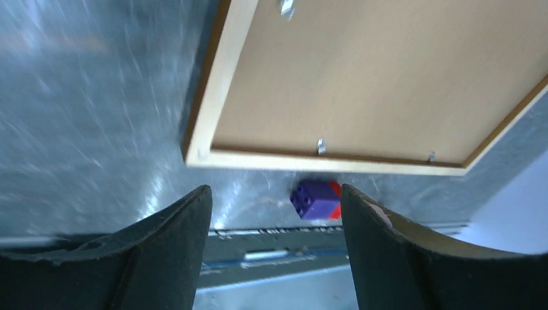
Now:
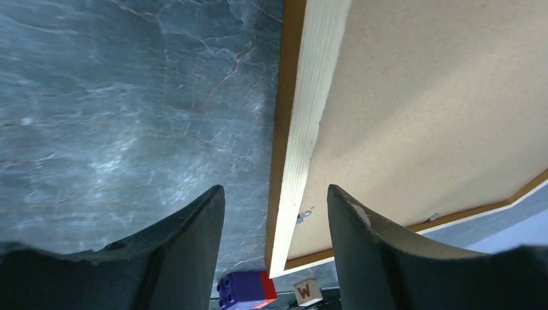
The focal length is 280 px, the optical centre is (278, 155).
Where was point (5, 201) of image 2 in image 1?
[113, 37]
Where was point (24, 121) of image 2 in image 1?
out of view
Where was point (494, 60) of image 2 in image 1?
out of view
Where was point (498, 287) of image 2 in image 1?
on the gripper
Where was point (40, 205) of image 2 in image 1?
[138, 44]
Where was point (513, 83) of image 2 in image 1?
out of view
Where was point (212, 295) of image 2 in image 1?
[286, 215]
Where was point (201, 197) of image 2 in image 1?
on the gripper
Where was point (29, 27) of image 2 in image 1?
out of view
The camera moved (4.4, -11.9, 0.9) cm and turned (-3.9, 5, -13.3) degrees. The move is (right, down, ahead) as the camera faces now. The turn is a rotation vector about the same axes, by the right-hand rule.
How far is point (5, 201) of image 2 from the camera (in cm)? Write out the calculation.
Same point in image 1: (113, 37)
Lens distortion: small
Corrected for the turn = (113, 37) rotated by (3.9, -5, 13.3) degrees = (109, -35)
Shift in y = -35 - 201 = -236 px
Pixels from centre = -35 - 155 = -190 px
Depth = (focal length × move down - pixels from centre × move ahead) / shift = (280 × (-11.9) - (-190) × 0.9) / (-236) = (-3332 - (-171)) / (-236) = -3161 / (-236) = 13.4 cm
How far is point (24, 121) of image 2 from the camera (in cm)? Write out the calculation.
Same point in image 1: out of view, so can't triangulate
Depth ≈ 10.4 cm
